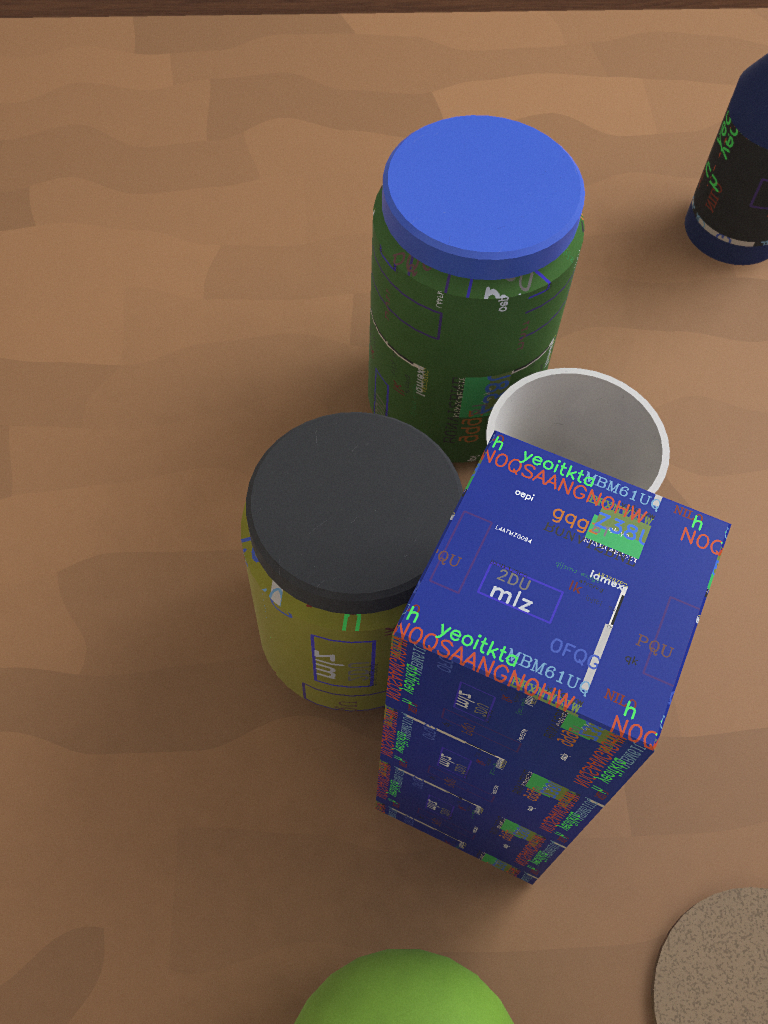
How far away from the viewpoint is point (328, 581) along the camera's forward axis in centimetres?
34.7

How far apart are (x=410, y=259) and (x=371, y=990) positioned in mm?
266

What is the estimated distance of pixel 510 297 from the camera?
15.69 inches

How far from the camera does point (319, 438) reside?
376 millimetres

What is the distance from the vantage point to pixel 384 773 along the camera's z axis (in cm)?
37.1

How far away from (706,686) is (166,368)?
31.2cm

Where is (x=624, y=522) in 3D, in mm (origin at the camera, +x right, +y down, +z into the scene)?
(66, 3, 276)

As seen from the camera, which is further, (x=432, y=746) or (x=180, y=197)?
(x=180, y=197)

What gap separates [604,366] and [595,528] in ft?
0.938

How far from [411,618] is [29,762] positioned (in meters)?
0.243

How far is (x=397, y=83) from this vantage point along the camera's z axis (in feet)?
2.134

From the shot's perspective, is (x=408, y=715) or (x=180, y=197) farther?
(x=180, y=197)

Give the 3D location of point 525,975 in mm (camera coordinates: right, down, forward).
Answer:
(55, 180, 393)

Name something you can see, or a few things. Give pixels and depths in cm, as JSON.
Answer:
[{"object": "jar", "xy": [342, 548], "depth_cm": 35.4}]

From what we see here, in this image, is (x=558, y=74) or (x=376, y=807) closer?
(x=376, y=807)

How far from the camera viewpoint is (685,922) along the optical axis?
15.76 inches

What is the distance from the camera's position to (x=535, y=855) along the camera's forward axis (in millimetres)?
370

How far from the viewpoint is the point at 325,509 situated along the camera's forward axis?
361 mm
